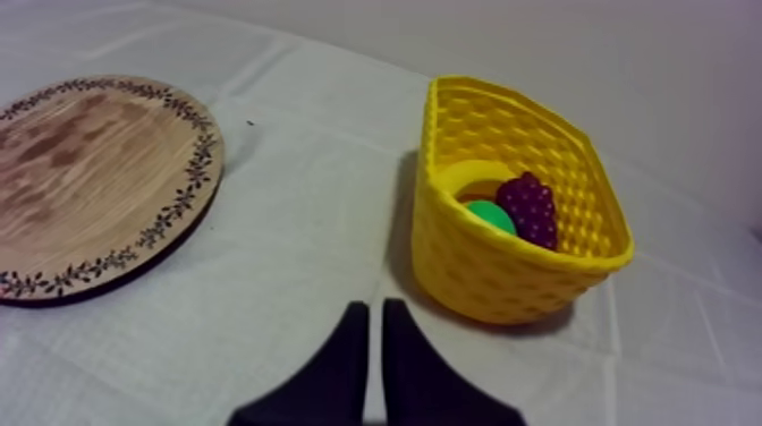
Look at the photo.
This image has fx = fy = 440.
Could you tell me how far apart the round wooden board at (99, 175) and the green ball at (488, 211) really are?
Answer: Looks like 33.4 cm.
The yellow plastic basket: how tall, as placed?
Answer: Its top is 10.5 cm up.
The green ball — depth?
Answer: Estimated at 34.2 cm.
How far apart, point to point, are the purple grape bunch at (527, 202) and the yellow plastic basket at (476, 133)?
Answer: Around 9.8 cm, point to point.
